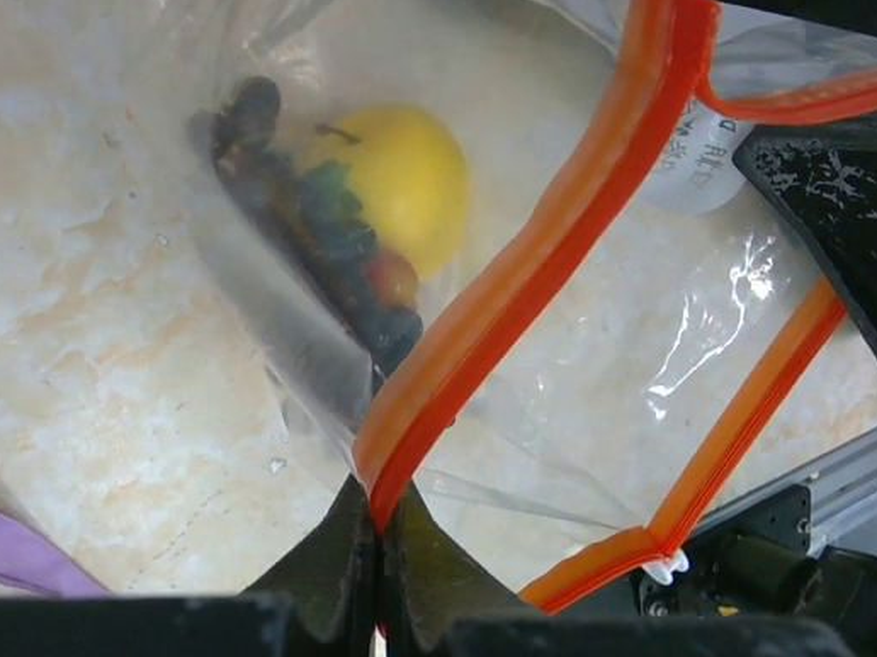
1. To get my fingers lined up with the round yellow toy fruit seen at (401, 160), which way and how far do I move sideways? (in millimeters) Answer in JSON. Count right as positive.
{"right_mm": 8}
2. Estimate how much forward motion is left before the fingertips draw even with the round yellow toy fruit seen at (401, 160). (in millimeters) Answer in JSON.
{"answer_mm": 221}
